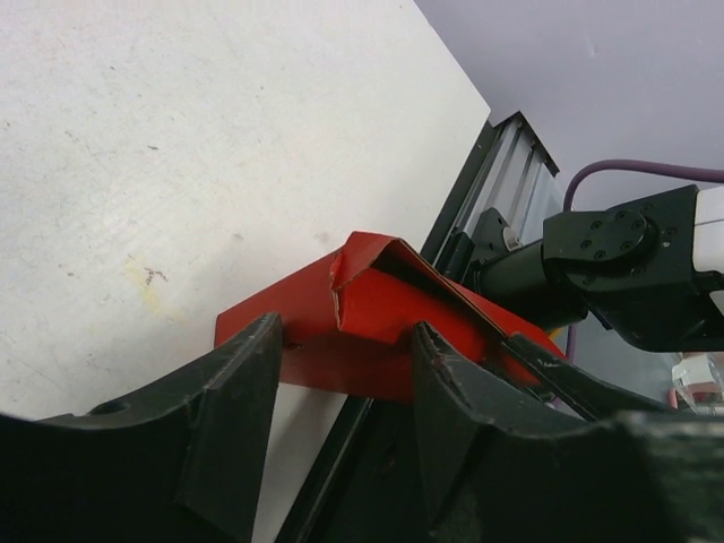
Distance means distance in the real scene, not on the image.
Between pixel (338, 180) and pixel (481, 244), what's the distance? No need to be exact.
14 centimeters
Is distance camera to pixel (481, 244) smaller than 20 centimeters?
no
Tell which is farther away: pixel (425, 239) or pixel (78, 206).
pixel (425, 239)
What's the camera depth reading for pixel (102, 18)? No need to be exact.
20 centimeters
Can you see whether pixel (338, 180) or pixel (450, 36) is farther from the camera?
pixel (450, 36)
How far is pixel (104, 62) from me, looking through this camera? No need to be exact.
20 centimeters
Please determine how far apart pixel (102, 18) and pixel (450, 36) are. No need to be exact.
42 centimeters
Pixel (104, 62) is how far from pixel (78, 206)? No need to be exact.
7 centimeters
